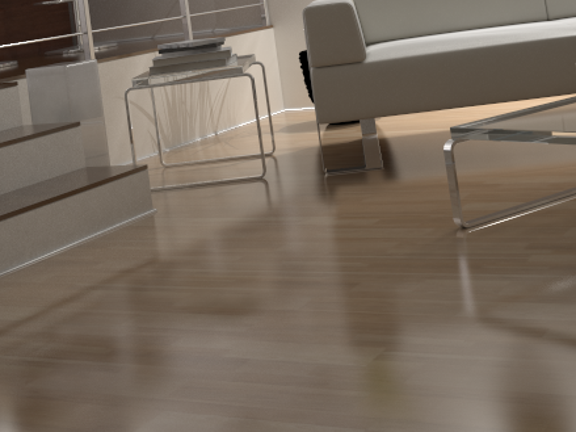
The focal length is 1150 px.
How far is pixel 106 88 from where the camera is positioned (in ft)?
15.6

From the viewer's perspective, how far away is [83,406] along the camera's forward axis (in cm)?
208

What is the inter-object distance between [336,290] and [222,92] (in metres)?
3.06

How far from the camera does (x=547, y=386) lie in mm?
1922

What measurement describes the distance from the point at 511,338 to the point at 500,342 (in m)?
0.03

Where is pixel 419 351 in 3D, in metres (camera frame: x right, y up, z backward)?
(0.23, -0.23, -2.15)

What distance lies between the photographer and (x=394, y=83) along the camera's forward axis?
3.80 meters

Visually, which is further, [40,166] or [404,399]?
[40,166]

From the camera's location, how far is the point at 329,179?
3.93m

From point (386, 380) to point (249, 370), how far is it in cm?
26

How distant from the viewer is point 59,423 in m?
2.02

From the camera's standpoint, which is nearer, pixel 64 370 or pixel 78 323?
pixel 64 370

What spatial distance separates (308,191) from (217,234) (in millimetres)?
551

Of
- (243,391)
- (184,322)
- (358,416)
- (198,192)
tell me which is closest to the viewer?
(358,416)

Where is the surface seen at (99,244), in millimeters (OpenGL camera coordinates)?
(-537, -81, -3358)

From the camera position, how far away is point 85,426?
199 cm

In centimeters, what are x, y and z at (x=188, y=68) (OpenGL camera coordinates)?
(-35, 51, -411)

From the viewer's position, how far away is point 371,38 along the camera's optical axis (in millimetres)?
4377

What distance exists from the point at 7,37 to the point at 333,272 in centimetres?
381

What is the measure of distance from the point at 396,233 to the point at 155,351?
3.01 feet

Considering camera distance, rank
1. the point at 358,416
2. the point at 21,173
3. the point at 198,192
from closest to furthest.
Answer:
the point at 358,416 < the point at 21,173 < the point at 198,192

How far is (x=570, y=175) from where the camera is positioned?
350 centimetres

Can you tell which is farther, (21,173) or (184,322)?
(21,173)
